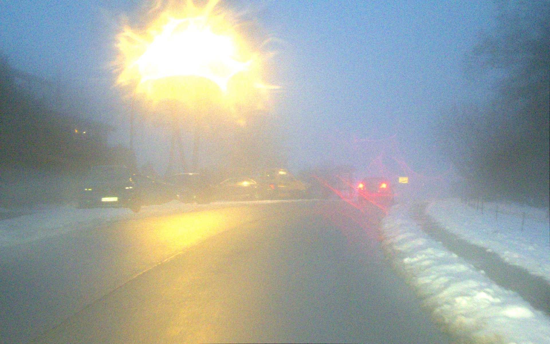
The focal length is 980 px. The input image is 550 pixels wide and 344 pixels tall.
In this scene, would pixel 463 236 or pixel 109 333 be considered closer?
pixel 109 333

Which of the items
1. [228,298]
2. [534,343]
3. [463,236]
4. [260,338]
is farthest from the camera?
[463,236]

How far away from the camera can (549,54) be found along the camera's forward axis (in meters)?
38.3

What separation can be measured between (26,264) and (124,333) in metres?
5.98

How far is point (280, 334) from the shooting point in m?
8.57

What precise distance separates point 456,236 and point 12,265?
919 cm

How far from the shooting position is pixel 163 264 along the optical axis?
1422cm

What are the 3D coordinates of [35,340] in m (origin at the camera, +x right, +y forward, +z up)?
(-2.01, 8.30, -1.44)

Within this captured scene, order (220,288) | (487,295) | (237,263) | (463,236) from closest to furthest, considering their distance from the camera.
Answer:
(487,295) < (220,288) < (237,263) < (463,236)

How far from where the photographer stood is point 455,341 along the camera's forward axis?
8.50 meters

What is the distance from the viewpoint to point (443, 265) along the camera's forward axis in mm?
12966

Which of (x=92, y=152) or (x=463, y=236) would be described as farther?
(x=92, y=152)

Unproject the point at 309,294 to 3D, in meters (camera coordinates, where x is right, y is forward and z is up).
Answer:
(0.42, 11.34, -1.44)

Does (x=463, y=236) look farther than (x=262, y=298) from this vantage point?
Yes

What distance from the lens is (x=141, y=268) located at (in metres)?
14.0

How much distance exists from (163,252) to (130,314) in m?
6.98

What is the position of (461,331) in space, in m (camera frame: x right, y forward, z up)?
(1.66, 8.65, -1.42)

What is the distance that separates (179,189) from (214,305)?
28694 mm

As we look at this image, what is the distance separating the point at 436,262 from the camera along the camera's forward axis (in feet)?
43.7

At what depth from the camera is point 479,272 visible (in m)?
11.9

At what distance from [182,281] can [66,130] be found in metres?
32.1

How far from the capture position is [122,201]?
31.6 m

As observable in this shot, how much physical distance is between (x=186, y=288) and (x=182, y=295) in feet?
2.33
